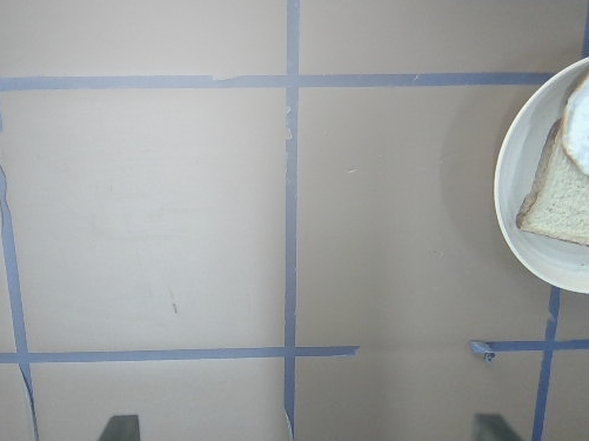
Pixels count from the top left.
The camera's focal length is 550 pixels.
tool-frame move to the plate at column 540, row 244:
22.6cm to the right, then 1.3cm up, then 31.3cm forward.
